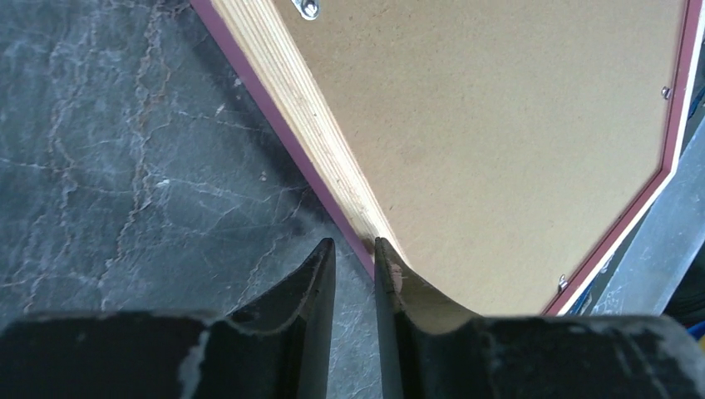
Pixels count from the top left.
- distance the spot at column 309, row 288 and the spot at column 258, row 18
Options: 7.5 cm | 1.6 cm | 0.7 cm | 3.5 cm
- 7.5 cm
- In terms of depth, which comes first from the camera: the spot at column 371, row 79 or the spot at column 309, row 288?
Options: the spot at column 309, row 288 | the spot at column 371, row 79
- the spot at column 309, row 288
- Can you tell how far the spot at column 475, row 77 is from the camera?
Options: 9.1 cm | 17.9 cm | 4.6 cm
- 17.9 cm
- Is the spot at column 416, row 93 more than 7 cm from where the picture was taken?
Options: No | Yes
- Yes
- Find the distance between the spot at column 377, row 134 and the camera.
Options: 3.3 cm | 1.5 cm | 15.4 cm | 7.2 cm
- 15.4 cm
